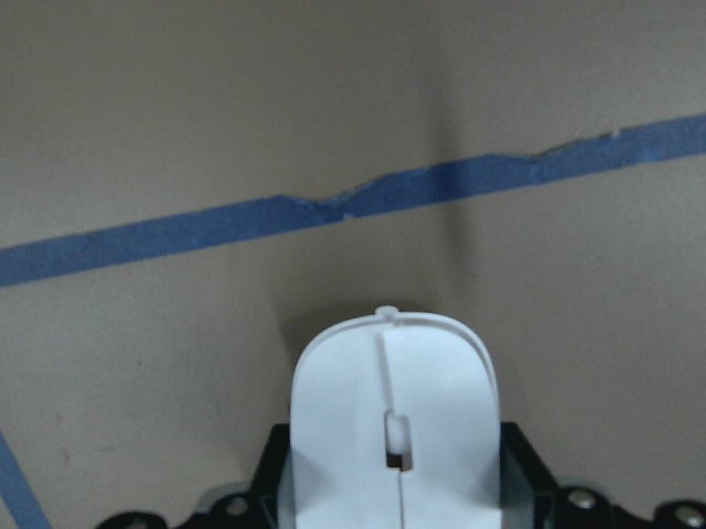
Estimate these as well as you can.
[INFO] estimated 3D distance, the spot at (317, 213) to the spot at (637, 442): 12.7 cm
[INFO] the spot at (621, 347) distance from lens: 15.1 cm
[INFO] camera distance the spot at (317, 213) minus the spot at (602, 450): -3.3 cm
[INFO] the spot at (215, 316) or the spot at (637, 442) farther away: The spot at (637, 442)
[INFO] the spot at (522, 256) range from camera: 13.9 cm
